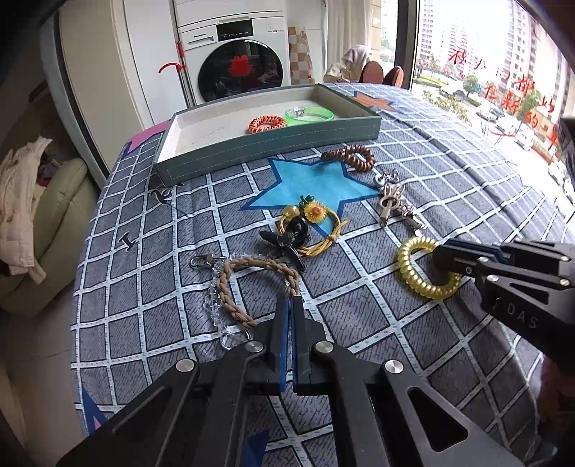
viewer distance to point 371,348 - 11.9 centimetres
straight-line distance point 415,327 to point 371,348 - 3.5 centimetres
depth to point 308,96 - 37.4 centimetres
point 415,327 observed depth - 12.3 centimetres
